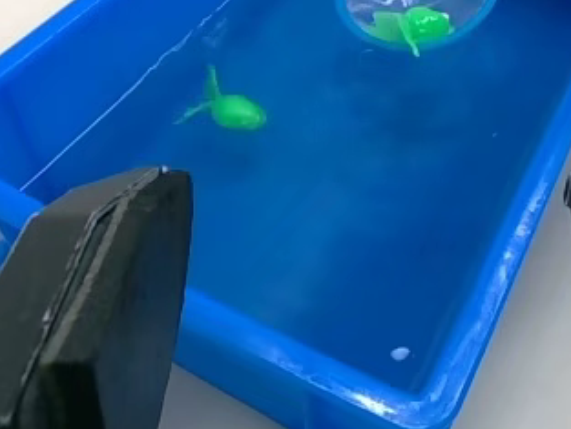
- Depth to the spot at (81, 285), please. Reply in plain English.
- Maybe 6.6 centimeters.
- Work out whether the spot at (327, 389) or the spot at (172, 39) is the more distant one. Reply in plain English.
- Probably the spot at (172, 39).
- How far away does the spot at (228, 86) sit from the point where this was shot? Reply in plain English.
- Approximately 32.7 centimeters.
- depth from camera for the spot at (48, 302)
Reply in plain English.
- I'd estimate 6.4 centimeters.
